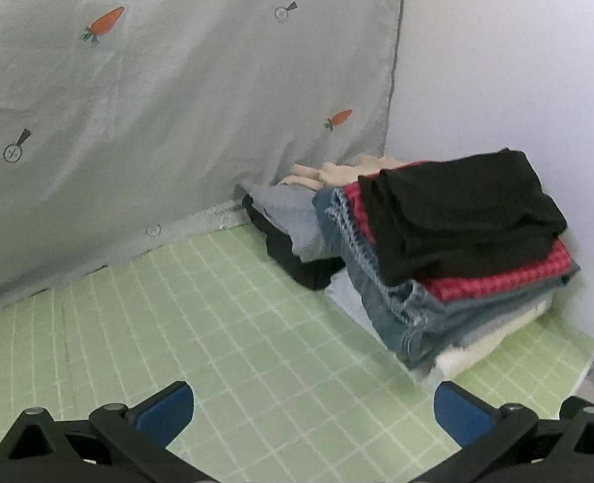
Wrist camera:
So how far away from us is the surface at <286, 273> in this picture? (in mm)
I'd say 577 mm.
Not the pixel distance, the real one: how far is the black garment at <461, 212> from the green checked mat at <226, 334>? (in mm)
approx 326 mm
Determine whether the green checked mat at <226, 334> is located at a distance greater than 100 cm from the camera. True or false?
false
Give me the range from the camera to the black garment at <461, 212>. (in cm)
About 39.0 cm from the camera.
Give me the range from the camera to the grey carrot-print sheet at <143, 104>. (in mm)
505 mm from the camera.
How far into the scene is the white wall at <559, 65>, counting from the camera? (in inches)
I'd say 16.5 in.
